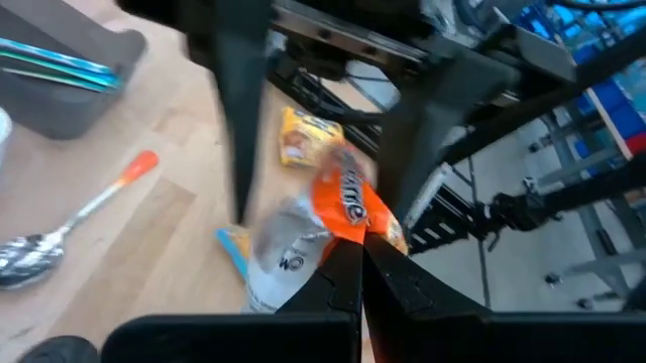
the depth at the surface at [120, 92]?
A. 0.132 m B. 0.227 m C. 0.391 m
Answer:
C. 0.391 m
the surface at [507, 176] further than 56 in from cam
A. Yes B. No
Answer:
A. Yes
